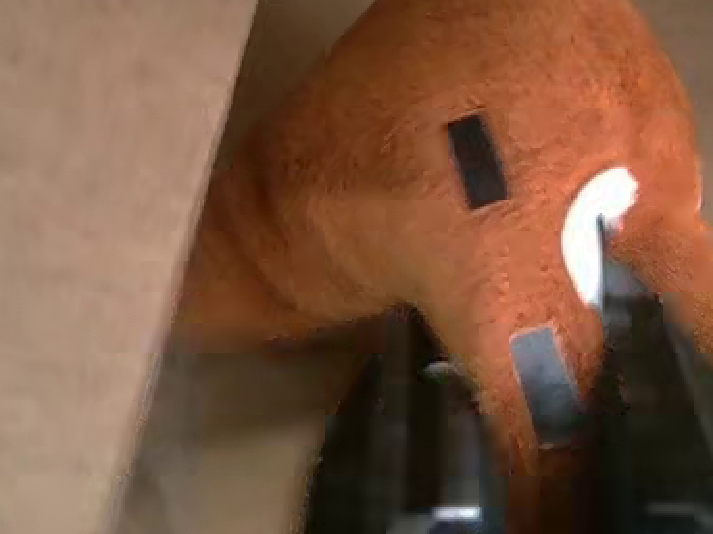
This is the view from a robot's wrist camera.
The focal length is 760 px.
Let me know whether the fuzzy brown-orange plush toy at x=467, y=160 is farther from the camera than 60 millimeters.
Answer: Yes.
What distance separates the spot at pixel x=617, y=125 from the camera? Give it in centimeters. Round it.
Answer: 9 centimeters.
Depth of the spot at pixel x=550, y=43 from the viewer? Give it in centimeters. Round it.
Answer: 9 centimeters.
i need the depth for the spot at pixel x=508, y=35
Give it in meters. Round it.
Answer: 0.09 meters.
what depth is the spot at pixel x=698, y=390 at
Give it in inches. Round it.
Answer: 3 inches.
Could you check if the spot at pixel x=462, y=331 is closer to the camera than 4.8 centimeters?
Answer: No.
